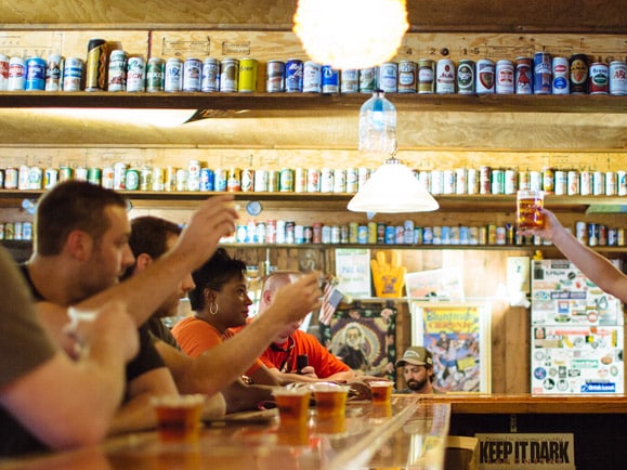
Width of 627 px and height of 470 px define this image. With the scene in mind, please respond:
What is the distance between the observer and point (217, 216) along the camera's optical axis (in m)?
2.21

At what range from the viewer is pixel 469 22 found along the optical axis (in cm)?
493

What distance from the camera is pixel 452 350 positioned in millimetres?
7588

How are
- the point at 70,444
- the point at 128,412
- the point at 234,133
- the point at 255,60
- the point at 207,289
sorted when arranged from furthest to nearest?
the point at 234,133 → the point at 255,60 → the point at 207,289 → the point at 128,412 → the point at 70,444

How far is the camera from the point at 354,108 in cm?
484

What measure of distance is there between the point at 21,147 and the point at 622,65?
5240mm

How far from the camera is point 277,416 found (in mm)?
2592

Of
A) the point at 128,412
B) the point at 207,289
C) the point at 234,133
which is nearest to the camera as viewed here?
the point at 128,412

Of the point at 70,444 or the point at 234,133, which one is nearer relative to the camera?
the point at 70,444

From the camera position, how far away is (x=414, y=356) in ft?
18.8

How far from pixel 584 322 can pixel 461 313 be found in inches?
42.9

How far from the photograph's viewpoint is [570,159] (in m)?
7.37

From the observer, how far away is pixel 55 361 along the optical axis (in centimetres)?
133

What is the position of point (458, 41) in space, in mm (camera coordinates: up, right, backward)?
(1107, 832, -4955)

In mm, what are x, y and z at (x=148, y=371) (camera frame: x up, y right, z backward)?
(-332, -398, -2096)

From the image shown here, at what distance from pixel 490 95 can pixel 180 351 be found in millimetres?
2725

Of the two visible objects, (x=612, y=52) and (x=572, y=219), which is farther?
(x=572, y=219)

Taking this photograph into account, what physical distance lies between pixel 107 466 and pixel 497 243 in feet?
20.6

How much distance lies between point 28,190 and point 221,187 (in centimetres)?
165

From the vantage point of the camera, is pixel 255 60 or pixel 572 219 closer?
pixel 255 60

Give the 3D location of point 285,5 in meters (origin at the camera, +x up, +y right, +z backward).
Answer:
(1.26, -0.15, -4.80)

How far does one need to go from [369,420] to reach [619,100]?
2.91 metres

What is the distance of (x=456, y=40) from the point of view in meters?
4.96
